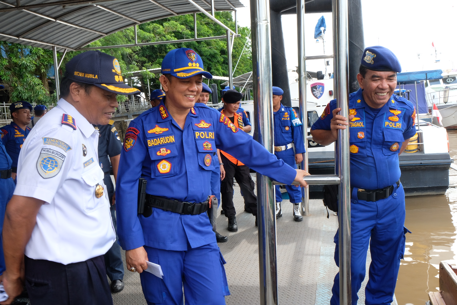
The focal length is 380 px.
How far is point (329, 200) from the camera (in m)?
2.65
